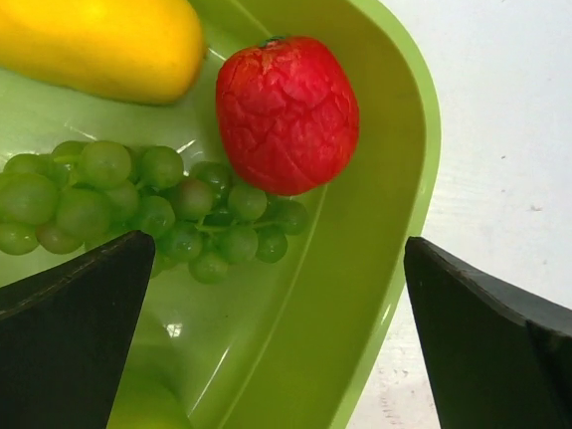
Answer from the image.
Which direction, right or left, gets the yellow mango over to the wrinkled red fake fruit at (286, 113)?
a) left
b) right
b
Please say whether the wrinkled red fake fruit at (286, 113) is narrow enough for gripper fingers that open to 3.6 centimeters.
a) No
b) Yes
a
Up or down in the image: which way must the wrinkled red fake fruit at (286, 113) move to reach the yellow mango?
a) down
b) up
b
